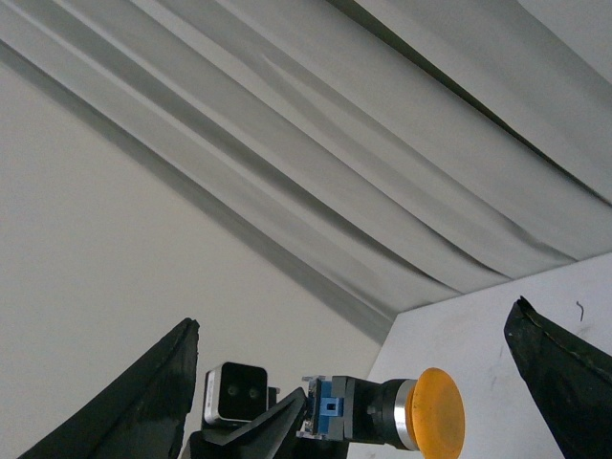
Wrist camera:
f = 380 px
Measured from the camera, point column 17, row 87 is 34 inches away.
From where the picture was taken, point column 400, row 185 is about 22 inches away.
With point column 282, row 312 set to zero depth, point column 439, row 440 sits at -29 inches.
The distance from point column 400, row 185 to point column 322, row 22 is 10 inches.
